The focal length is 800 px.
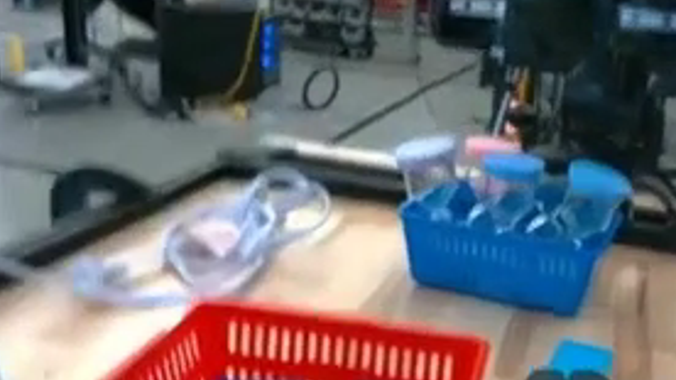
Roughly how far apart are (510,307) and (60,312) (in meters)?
0.294

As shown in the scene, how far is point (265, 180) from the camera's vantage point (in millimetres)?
708

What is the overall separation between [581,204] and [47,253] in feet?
1.216

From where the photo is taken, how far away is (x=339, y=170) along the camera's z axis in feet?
2.717

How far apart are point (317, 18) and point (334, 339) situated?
4917 mm

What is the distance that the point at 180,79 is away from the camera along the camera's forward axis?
14.353ft

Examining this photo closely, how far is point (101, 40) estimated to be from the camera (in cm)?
477.2

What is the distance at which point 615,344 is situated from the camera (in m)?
0.506

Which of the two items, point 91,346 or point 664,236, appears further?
point 664,236

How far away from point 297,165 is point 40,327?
35.3cm

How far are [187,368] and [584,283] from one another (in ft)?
0.911

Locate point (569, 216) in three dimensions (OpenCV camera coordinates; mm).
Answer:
(162, 18, 540)

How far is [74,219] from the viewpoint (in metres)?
0.646

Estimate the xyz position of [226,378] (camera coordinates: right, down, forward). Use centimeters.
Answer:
(-5.5, 9.8, 42.0)

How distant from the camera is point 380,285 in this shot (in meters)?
0.584

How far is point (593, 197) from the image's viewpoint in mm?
532

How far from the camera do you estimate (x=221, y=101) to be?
4504 millimetres

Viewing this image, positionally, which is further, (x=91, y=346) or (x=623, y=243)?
(x=623, y=243)

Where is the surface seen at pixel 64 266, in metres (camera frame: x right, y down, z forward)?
(-0.182, 0.054, 0.587)

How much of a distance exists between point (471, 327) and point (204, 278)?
0.622 ft
